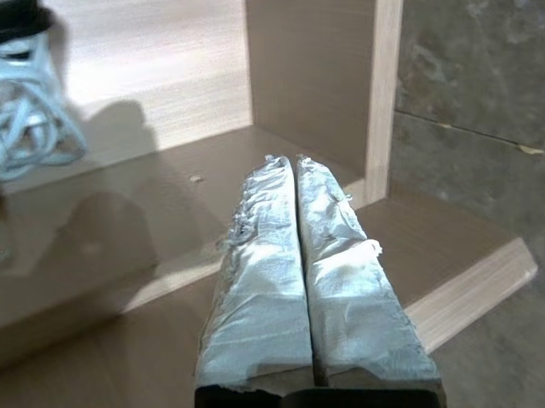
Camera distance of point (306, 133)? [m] 0.281 m
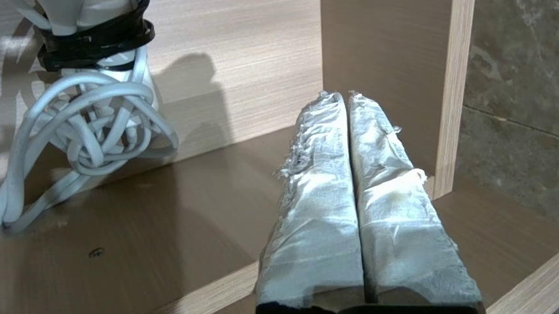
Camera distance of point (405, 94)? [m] 0.241 m
